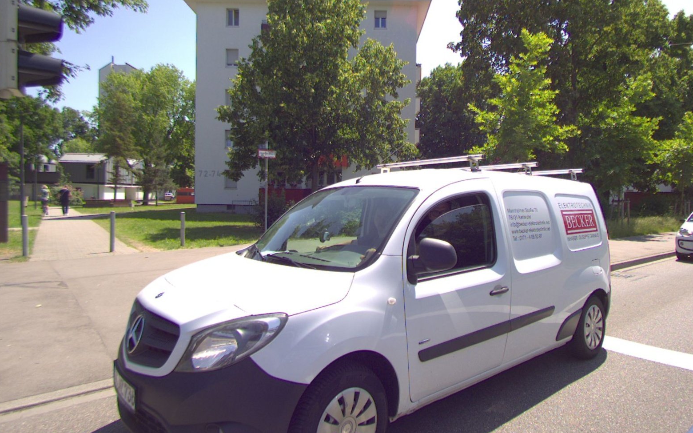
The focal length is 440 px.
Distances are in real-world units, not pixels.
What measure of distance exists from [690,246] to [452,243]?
37.1 feet

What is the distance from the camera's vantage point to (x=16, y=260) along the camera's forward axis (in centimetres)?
898

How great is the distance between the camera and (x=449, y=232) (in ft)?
11.8

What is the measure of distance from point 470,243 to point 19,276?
24.8ft

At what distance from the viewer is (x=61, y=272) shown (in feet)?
25.7

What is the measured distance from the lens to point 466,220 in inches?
147

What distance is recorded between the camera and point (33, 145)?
210ft

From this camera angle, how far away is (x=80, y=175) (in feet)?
231

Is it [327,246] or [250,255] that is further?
[327,246]

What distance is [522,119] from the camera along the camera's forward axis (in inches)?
496

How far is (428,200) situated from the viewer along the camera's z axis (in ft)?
9.67

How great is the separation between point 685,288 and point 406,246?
21.6 ft

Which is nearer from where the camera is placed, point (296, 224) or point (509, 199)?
point (509, 199)

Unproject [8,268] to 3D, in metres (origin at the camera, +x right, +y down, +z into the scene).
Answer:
(-6.14, 0.89, 8.24)

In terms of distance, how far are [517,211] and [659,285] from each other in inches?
243

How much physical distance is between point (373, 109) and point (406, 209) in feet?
47.0

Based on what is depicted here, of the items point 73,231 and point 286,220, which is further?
point 73,231

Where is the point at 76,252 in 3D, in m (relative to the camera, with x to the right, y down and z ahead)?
(-6.30, 0.79, 10.54)

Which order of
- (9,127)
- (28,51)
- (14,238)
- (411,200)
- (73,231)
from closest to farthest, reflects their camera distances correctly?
(411,200) < (28,51) < (14,238) < (73,231) < (9,127)

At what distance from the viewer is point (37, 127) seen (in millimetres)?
63876

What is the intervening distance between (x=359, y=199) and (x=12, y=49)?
2.97m

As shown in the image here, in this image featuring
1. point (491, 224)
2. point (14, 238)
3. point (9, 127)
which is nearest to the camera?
point (491, 224)

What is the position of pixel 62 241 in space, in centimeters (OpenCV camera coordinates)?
(-821, 68, 1305)
